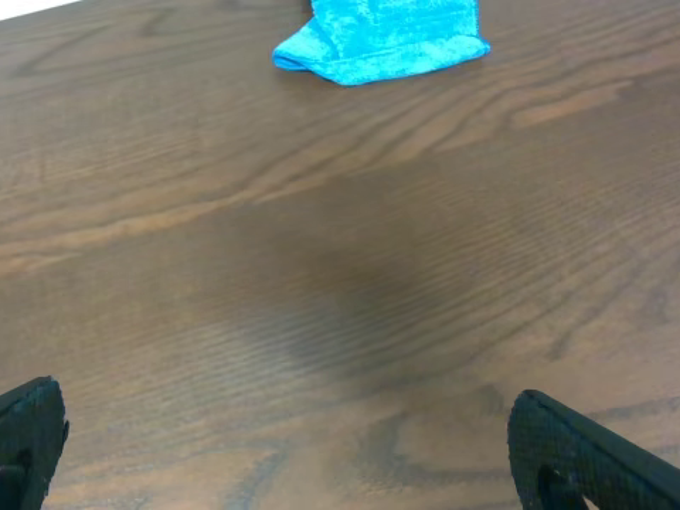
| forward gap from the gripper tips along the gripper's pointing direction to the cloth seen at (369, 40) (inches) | 15.4 |
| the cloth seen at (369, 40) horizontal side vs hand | right |
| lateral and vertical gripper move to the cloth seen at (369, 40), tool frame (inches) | right: 2.9; up: 2.9 |
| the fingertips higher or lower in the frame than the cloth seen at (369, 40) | lower |
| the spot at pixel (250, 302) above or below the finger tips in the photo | above |
